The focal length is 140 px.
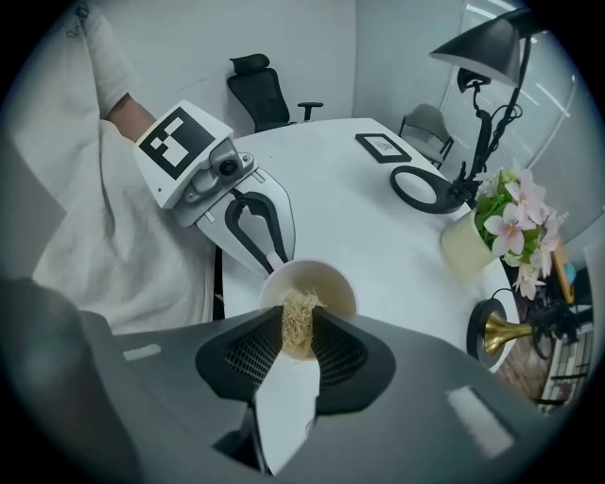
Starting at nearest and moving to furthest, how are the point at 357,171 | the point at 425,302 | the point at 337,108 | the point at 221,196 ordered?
the point at 221,196 → the point at 425,302 → the point at 357,171 → the point at 337,108

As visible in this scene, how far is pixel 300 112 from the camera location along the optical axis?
1.29 metres

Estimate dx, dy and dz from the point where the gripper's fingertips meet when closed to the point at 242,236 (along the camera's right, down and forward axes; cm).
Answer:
(-5.2, -5.4, 2.9)

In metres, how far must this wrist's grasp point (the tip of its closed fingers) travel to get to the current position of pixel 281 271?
0.03

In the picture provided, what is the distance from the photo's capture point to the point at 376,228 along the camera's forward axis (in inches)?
9.25

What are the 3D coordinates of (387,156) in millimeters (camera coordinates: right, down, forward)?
(228, -217, 318)

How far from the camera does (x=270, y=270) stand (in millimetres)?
138

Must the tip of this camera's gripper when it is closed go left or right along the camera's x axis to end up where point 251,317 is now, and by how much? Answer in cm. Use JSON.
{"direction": "left", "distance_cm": 2.5}

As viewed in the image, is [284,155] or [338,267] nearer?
[338,267]

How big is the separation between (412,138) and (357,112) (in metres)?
0.93

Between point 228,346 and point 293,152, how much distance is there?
1.405ft

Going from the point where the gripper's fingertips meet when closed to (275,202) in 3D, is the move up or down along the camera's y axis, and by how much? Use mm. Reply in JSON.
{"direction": "up", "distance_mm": 89}

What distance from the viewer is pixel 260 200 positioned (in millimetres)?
143

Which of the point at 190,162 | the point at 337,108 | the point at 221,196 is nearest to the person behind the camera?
the point at 190,162

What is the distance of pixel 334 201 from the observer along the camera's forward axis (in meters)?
0.27

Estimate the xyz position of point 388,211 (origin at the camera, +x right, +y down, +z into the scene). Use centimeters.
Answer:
(16.8, -5.1, 25.0)

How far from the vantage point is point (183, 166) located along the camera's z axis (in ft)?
0.31

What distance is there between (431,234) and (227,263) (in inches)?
14.90

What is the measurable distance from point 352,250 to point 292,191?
0.554 feet

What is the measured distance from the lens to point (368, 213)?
25.2 cm

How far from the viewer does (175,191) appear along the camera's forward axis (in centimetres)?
9.6

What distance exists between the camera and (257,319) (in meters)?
0.08

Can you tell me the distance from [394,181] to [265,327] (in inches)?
13.79

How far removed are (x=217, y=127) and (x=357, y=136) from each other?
0.44 metres

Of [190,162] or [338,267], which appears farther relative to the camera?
[338,267]

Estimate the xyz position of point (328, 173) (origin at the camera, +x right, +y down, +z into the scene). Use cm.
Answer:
(6.2, -14.9, 31.1)
